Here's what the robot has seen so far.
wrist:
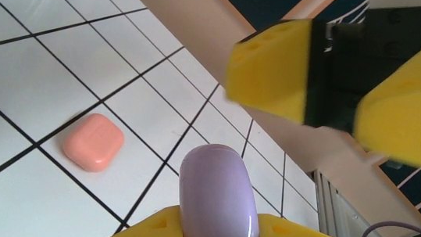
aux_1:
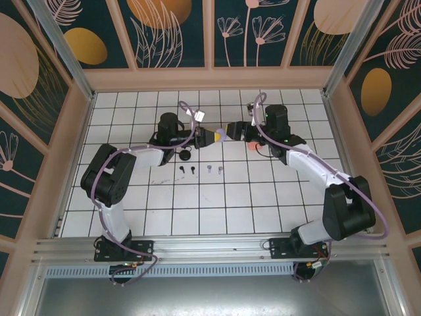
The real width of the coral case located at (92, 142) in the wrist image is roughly 4.2cm.
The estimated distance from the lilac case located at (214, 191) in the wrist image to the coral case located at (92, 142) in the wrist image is 23.0cm.
